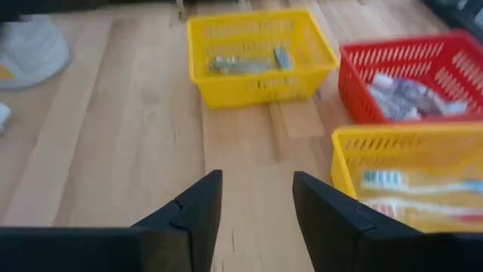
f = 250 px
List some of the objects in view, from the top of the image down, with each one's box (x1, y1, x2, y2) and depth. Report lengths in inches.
- yellow plastic basket: [188, 10, 338, 108]; 12.6 in
- red plastic basket: [338, 31, 483, 123]; 11.4 in
- white cap: [372, 73, 394, 88]; 11.2 in
- clear plastic packet: [369, 87, 420, 121]; 10.4 in
- white cap: [443, 101, 468, 115]; 10.4 in
- yellow plastic basket: [331, 123, 483, 199]; 8.7 in

